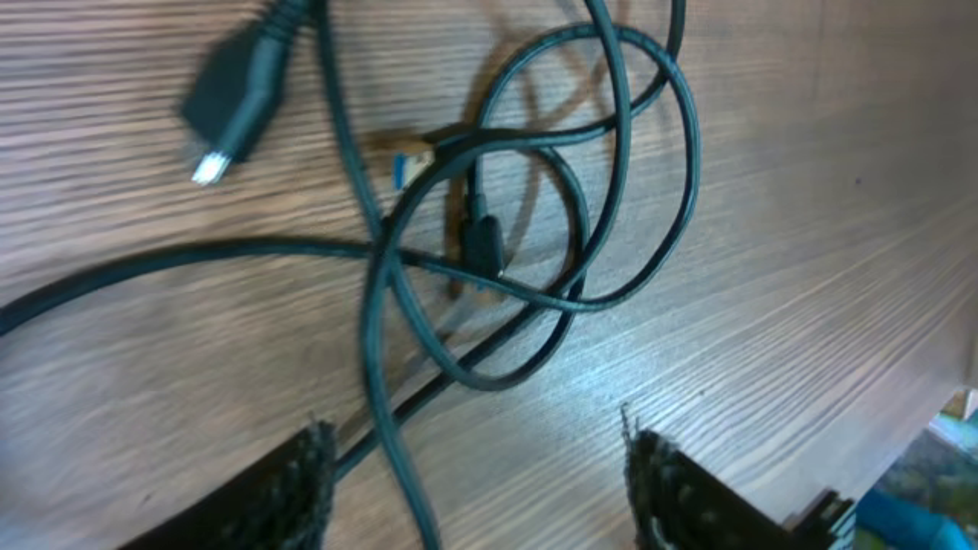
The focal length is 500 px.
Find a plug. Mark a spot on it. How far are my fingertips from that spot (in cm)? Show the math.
Where the fingertips would meet: pixel (485, 451), depth ≈ 9.5 cm
Plug: pixel (233, 101), depth ≈ 11.9 cm
Ahead = object depth − fingertip depth = 11.9 − 9.5 = 2.4 cm
Right of the fingertips ≈ -6.2 cm
Down from the fingertips ≈ -7.6 cm
Total distance = √(ahead² + right² + down²) = √(2.4² + (-6.2)² + (-7.6)²) = 10.1 cm
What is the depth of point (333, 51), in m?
0.147
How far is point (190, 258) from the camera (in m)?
0.137
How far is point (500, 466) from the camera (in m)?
0.220
